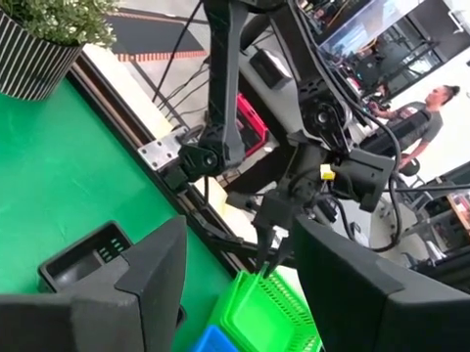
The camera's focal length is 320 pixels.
(1) For the tool to point directly at the black basket seen at 101,245, does it move up or down in the camera picture?
Solution: Down
(2) How far back from the lens is the black basket seen at 101,245?
Solution: Approx. 406 mm
(3) left shift needed to align gripper with the black basket seen at 101,245? Yes or no?
Solution: Yes
